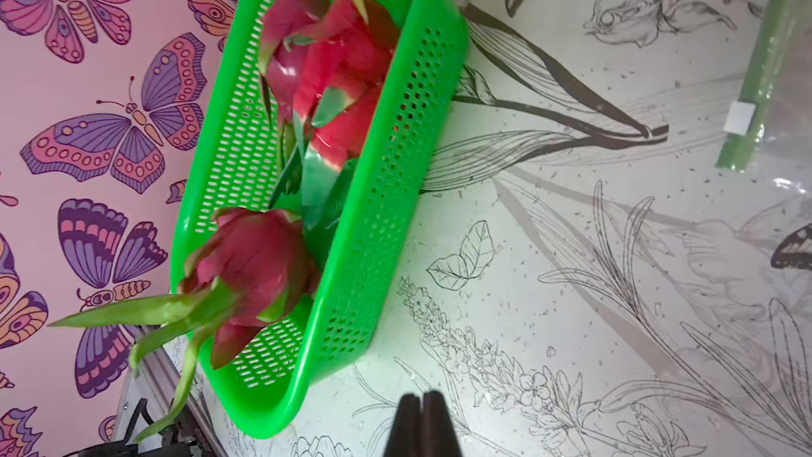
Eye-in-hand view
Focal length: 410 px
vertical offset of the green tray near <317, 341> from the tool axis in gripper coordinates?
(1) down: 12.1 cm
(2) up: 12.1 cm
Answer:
1
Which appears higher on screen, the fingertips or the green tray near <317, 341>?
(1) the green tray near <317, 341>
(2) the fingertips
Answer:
1
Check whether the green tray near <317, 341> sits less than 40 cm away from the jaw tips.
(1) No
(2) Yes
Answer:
2
